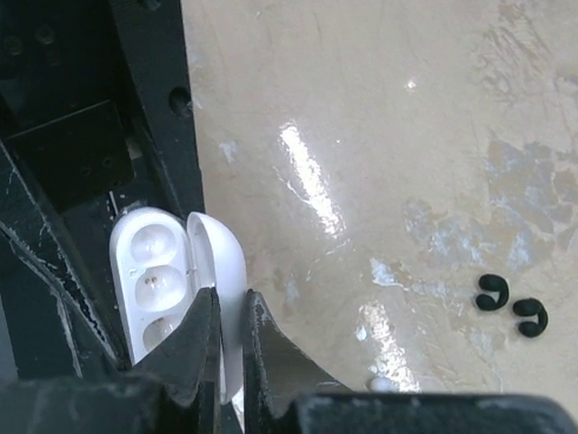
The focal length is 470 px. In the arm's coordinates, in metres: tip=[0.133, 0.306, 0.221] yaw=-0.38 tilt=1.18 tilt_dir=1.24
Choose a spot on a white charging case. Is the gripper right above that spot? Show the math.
White charging case: at (164, 262)
Going straight down, the gripper lands at: (233, 298)
Error right in the picture: about -0.021 m
Error up in the picture: about 0.011 m
Picture right, in the arm's axes = (cos(yaw), sin(yaw)) = (cos(-0.38), sin(-0.38)) = (0.929, -0.371)
Picture up, in the arm's axes = (-sin(yaw), cos(yaw)) = (0.371, 0.929)
Move = error right * picture right + error up * picture up = -0.021 * (0.929, -0.371) + 0.011 * (0.371, 0.929) = (-0.015, 0.018) m
Goal = tip + move = (0.133, 0.306) + (-0.015, 0.018) = (0.118, 0.324) m
Length of the move = sqrt((-0.015)^2 + 0.018^2) = 0.023 m
Lined up (within 0.02 m)? 0.023 >= 0.02, so no
